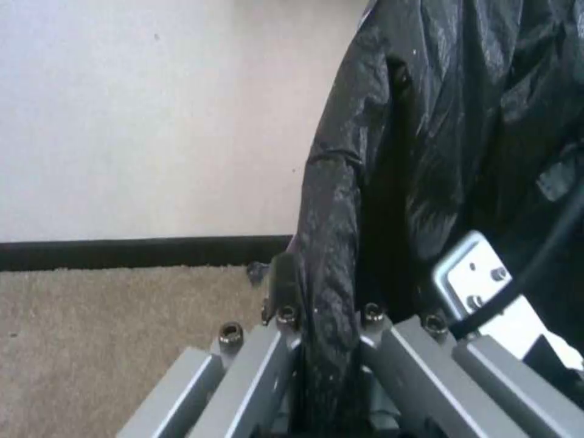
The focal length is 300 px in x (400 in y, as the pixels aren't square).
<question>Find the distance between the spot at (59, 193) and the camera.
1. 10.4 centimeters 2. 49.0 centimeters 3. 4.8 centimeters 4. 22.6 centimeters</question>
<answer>2</answer>
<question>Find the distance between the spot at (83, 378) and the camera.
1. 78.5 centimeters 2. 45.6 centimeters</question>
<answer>2</answer>
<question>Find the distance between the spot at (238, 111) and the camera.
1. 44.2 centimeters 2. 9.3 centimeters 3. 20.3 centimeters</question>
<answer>1</answer>
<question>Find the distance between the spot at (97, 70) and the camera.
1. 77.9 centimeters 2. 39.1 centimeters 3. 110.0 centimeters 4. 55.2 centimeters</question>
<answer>2</answer>
